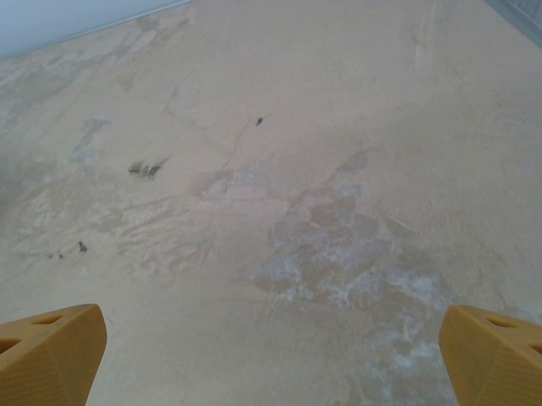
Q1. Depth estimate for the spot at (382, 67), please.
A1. 10.9 in.

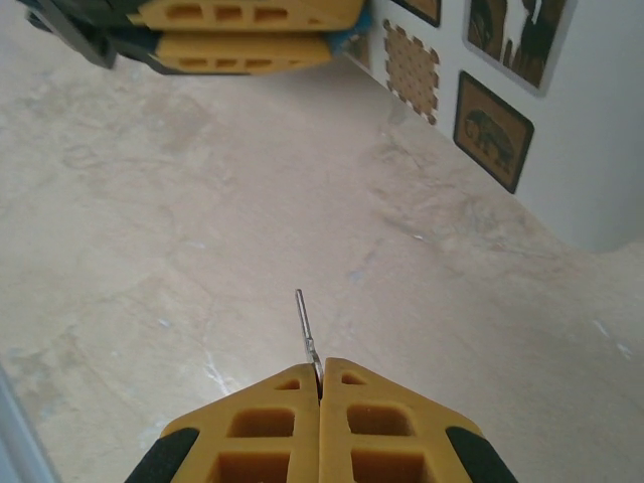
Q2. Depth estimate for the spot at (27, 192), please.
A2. 12.3 in.

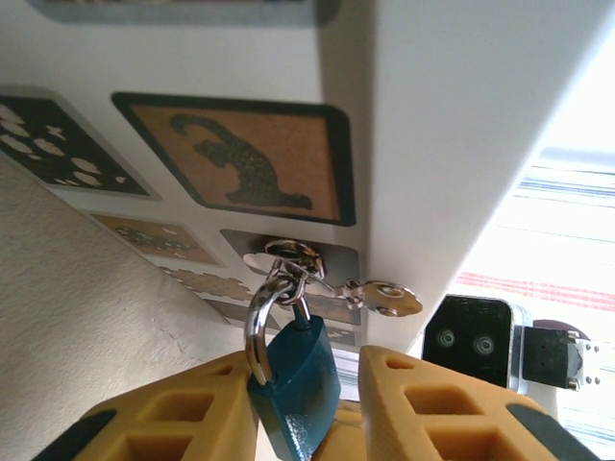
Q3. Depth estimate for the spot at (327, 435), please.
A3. 4.0 in.

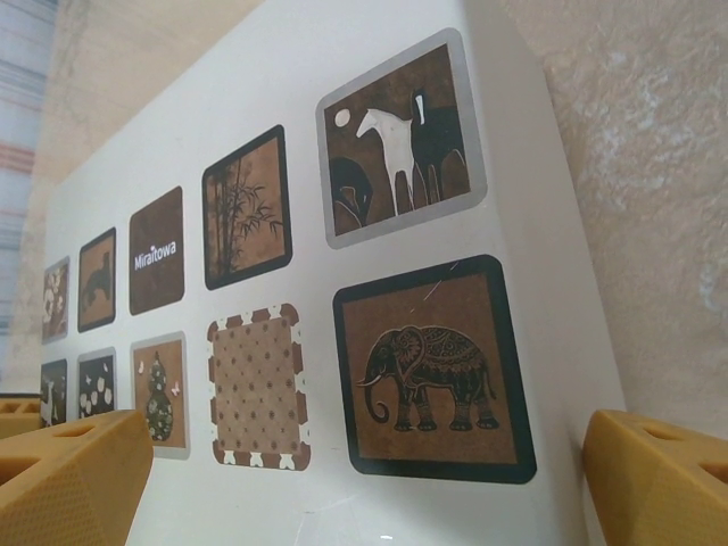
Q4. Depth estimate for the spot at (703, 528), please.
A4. 2.5 in.

